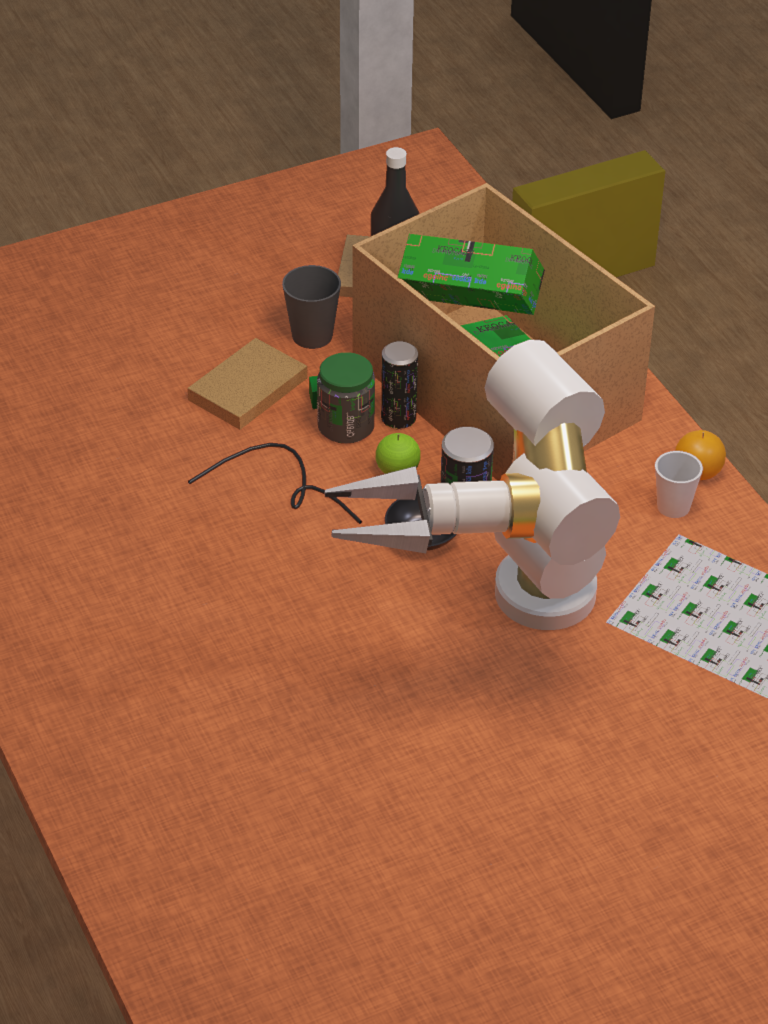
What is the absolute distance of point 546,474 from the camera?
9.599 feet

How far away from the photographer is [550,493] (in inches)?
114.51

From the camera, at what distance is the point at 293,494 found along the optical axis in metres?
3.390

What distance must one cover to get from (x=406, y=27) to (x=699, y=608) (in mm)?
1722

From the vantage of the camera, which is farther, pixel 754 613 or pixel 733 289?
pixel 733 289

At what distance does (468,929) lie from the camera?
2844 millimetres

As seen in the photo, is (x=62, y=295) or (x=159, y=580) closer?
(x=159, y=580)

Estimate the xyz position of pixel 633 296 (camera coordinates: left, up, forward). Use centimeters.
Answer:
(-36.3, 31.4, 339.3)

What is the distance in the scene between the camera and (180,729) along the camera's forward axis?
10.077ft

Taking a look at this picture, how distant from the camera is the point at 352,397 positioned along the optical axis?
11.191 feet

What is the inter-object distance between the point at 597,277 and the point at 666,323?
1770mm

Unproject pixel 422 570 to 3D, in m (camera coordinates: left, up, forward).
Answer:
(-0.054, -0.083, 3.289)

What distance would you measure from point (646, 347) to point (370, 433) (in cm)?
42.9

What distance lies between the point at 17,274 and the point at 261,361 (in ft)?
1.552

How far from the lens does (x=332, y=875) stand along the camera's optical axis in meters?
2.901

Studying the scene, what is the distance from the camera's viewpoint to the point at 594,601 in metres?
3.231

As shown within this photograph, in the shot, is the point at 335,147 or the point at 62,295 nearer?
the point at 62,295
